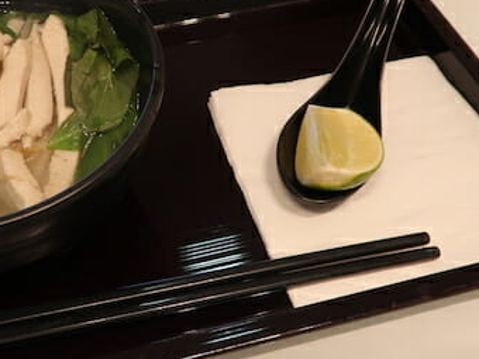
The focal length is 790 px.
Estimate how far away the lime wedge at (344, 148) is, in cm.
33.5
